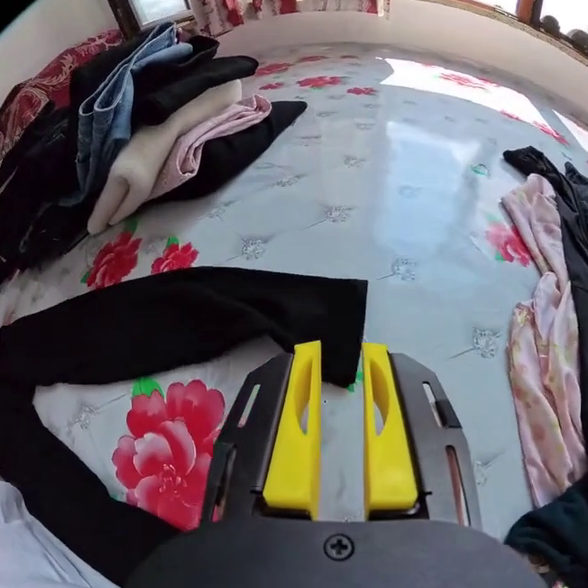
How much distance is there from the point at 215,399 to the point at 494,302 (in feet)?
1.10

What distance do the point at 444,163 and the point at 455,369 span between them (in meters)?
0.37

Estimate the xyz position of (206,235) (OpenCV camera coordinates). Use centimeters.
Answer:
(-13.2, -9.0, 37.5)

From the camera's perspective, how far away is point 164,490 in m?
0.20

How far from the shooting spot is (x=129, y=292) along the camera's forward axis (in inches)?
13.43

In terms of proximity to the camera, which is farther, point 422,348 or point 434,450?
point 422,348

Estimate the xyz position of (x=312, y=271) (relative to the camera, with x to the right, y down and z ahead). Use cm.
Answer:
(2.1, -2.6, 30.0)

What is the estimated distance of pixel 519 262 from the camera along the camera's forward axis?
0.26 meters

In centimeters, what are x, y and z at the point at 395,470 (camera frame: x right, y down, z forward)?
(2.7, 4.6, 5.2)

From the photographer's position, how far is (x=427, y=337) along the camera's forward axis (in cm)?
23.3

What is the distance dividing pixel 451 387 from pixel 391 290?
0.400 ft

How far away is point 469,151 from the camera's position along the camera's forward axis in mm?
394

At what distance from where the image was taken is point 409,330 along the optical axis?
0.24m

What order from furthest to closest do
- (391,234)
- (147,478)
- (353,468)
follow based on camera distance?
(391,234) → (147,478) → (353,468)

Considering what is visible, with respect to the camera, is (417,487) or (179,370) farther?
(179,370)

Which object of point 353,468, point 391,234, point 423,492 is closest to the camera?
point 423,492

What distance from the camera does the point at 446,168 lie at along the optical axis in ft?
1.21

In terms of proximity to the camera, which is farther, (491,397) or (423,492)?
(491,397)

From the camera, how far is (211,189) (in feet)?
1.39

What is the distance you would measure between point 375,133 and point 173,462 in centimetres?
62.7

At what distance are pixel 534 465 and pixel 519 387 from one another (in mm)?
86

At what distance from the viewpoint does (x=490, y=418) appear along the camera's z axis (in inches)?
6.95

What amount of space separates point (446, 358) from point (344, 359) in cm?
10.7
